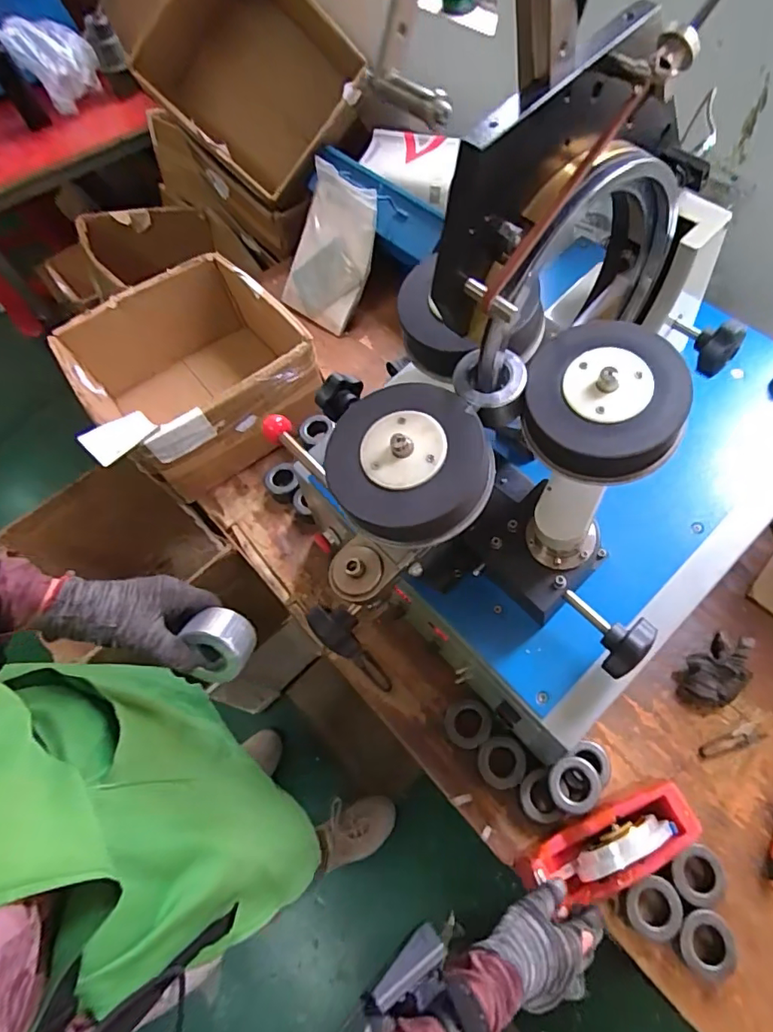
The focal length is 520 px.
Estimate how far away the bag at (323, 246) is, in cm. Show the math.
Opposite edges: (350, 183), (315, 324)
True size ≈ 29.3 cm
Size in the image = √((350 − 315)² + (324 − 183)²) = 145 px
Distance from the camera = focal length × true size ÷ size in the image = 520 × 29.3 ÷ 145 = 105.1 cm
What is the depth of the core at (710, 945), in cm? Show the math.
Opposite edges: (706, 908), (707, 980)
True size ≈ 7.9 cm
Size in the image = √((707 − 706)² + (980 − 908)²) = 72 px
Distance from the camera = focal length × true size ÷ size in the image = 520 × 7.9 ÷ 72 = 57.1 cm
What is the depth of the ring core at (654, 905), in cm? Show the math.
Opposite edges: (657, 875), (657, 943)
True size ≈ 7.8 cm
Size in the image = 943 − 875 = 68 px
Distance from the camera = focal length × true size ÷ size in the image = 520 × 7.8 ÷ 68 = 59.6 cm
